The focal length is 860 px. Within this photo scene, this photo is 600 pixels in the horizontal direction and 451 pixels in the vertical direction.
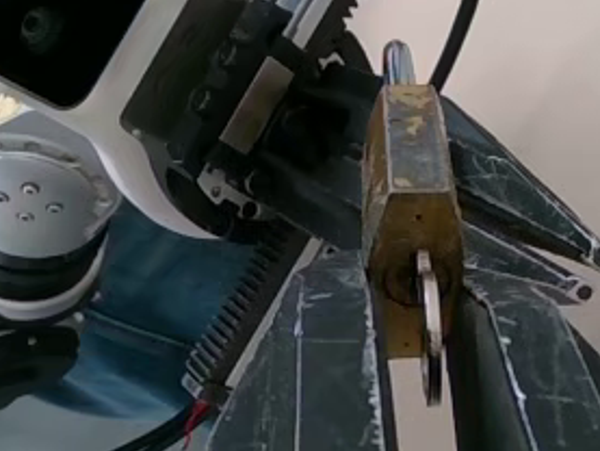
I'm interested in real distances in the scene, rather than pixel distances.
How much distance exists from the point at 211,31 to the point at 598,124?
0.155 m

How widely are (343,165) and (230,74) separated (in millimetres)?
29

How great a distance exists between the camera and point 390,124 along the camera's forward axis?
0.345 ft

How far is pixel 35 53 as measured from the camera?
0.165m

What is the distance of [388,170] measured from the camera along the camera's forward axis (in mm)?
96

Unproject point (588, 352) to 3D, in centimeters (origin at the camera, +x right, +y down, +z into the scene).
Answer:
(2.6, 1.2, 7.7)

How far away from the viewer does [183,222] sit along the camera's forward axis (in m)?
0.204

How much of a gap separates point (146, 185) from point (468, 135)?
0.072 metres

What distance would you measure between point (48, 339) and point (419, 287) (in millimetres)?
293

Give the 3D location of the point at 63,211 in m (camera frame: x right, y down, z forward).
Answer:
(-0.081, -0.005, 0.302)

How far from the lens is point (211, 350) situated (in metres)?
0.190

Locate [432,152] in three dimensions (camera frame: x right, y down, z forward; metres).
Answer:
(0.015, -0.008, 0.099)

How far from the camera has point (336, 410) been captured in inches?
2.69

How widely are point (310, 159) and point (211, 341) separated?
0.047 metres

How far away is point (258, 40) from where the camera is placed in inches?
6.83

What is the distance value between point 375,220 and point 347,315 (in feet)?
0.060

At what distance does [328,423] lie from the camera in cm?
6.7

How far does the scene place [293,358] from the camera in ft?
0.247
